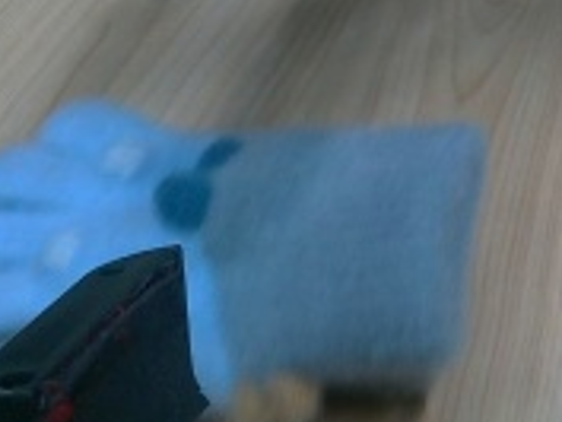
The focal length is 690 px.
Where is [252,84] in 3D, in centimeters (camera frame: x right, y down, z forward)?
(-0.8, -3.9, 22.1)

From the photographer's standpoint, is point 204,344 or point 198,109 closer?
point 204,344

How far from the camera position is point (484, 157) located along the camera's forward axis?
0.596ft

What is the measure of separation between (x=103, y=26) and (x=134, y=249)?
12.8 centimetres

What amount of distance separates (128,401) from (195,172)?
0.269 feet

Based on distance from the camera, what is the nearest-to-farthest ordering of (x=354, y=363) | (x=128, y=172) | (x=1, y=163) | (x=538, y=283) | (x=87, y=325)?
(x=87, y=325)
(x=354, y=363)
(x=538, y=283)
(x=128, y=172)
(x=1, y=163)

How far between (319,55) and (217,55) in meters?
0.03

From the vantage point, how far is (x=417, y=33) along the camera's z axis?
0.725 ft

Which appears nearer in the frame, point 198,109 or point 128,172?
point 128,172

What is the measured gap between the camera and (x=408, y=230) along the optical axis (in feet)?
0.42

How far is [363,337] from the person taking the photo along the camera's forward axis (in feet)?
0.41

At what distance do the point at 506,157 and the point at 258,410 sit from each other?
0.09 metres

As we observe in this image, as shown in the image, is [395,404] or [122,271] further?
[395,404]

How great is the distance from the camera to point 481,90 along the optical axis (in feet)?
0.65

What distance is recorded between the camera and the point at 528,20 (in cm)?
21.4

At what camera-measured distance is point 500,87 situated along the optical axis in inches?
7.76

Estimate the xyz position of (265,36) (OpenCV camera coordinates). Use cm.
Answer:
(-0.4, -5.7, 23.5)

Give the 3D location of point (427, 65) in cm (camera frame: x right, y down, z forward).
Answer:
(4.5, -4.4, 21.0)

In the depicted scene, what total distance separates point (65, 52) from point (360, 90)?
10.7 cm

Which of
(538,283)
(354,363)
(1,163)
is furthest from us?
(1,163)

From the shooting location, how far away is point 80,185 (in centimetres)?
18.4

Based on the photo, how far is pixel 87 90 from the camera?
236 millimetres
